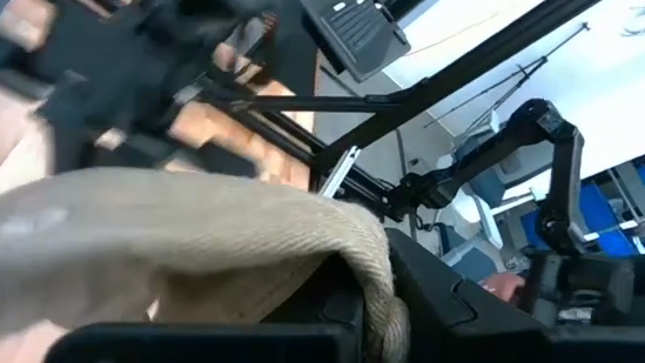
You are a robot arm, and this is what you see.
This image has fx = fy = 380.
(1) Range to the point at 81,147?
A) 25.7 inches B) 18.1 inches C) 9.0 inches D) 12.8 inches
Solution: C) 9.0 inches
(2) From this vantage point, how far off is the point at 311,150?
A) 31.9 inches B) 65.5 inches
Solution: A) 31.9 inches
(3) Is the point at 255,8 more in the foreground than the point at 626,13?
A) No B) Yes
Solution: B) Yes
(4) Would the point at 563,72 be farther from the viewpoint than the point at 112,89?
A) Yes B) No
Solution: A) Yes
(5) How far is the point at 580,75 from where the picture was taken?
A) 78.9 inches B) 206.6 inches C) 127.6 inches D) 48.7 inches
Solution: C) 127.6 inches
(6) how far between the point at 255,8 and the point at 580,75
A) 153.9 inches B) 74.8 inches C) 36.3 inches
Solution: A) 153.9 inches
